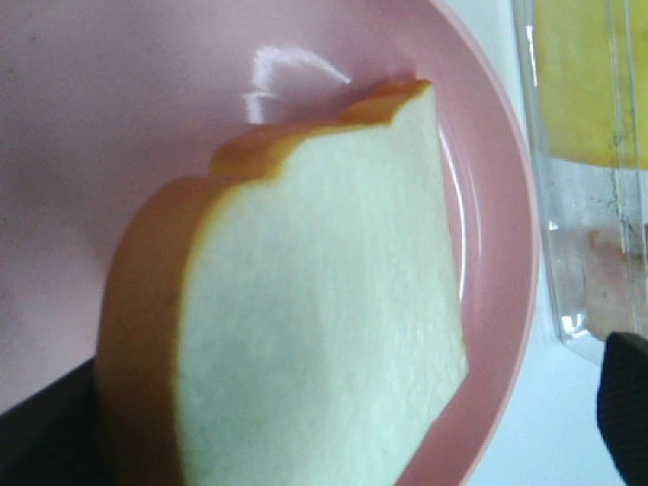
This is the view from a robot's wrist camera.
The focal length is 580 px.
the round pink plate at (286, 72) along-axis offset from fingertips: 8.4 cm
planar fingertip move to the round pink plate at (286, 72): 2.7 cm left, then 5.2 cm up
